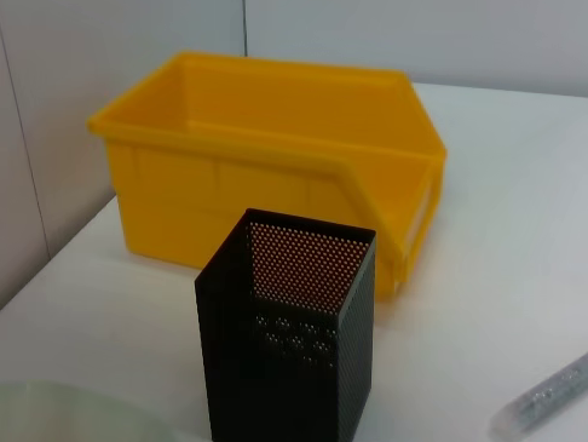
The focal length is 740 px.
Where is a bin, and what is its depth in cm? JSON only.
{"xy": [274, 167], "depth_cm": 45.6}
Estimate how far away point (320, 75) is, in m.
0.551
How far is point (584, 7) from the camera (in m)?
0.724
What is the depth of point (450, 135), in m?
0.699
